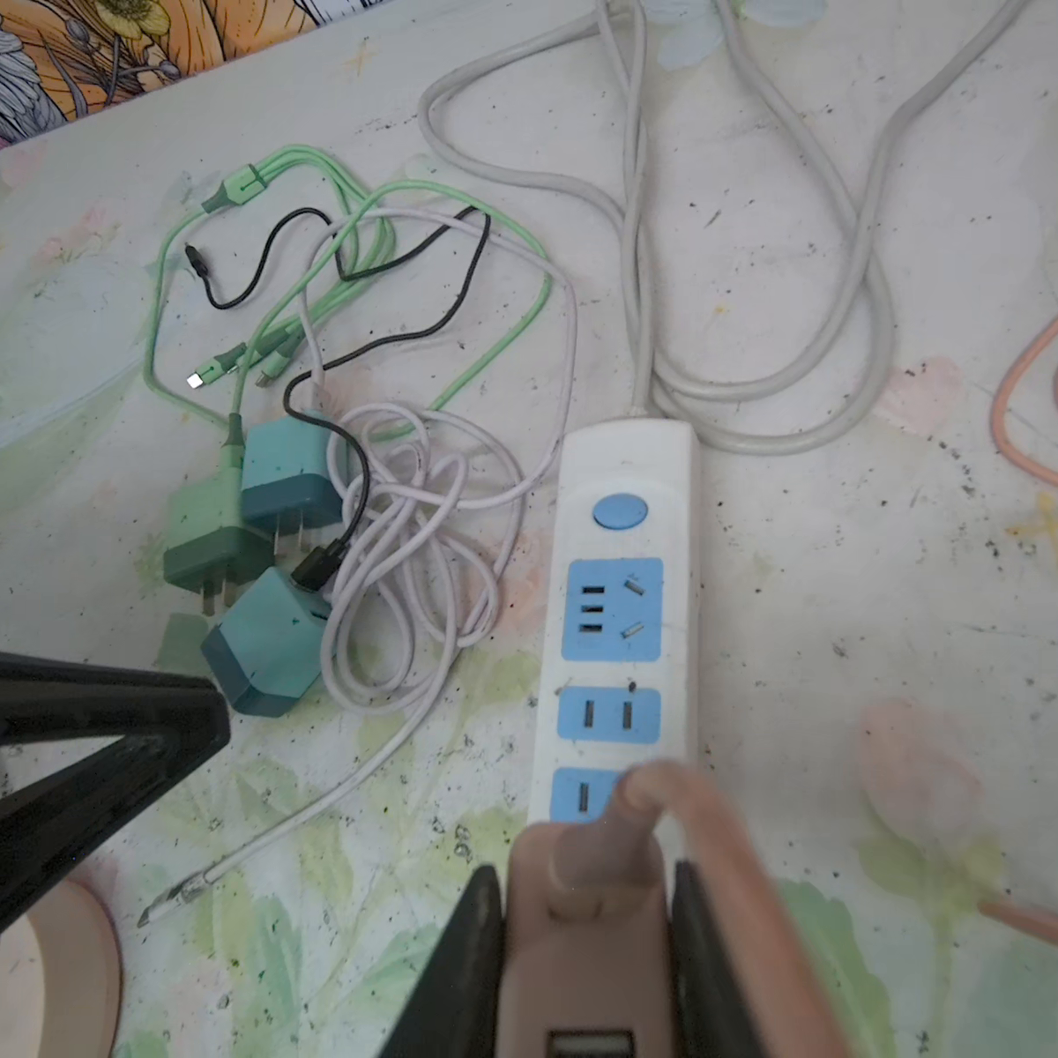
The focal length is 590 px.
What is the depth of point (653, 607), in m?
0.198
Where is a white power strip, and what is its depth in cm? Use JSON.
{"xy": [619, 685], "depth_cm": 19.3}
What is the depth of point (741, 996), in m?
0.064
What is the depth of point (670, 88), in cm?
31.8
